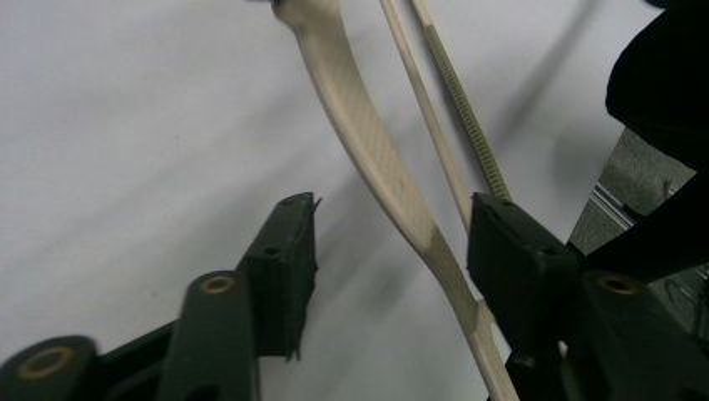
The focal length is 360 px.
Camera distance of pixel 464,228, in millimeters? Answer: 160 millimeters
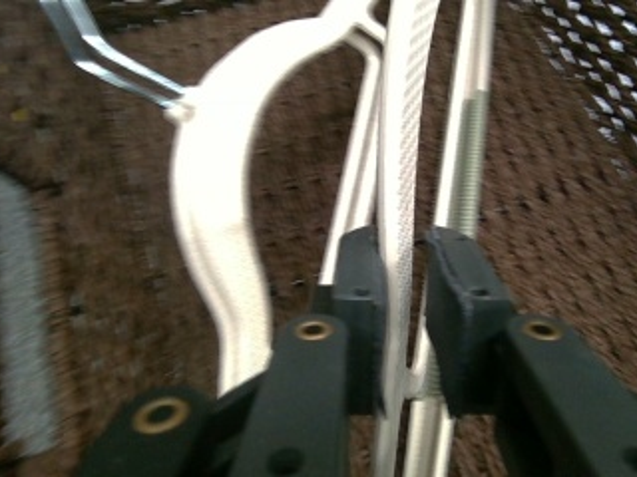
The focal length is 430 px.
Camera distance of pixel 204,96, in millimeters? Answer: 155 millimeters
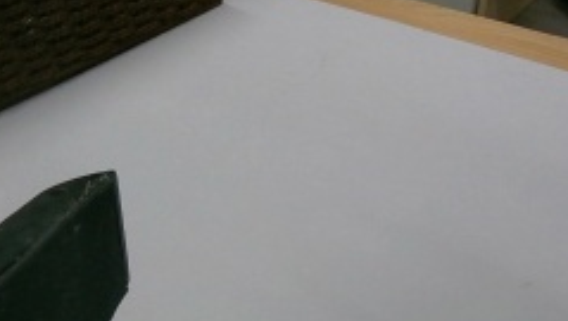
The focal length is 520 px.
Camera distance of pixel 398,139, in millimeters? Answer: 362 millimeters
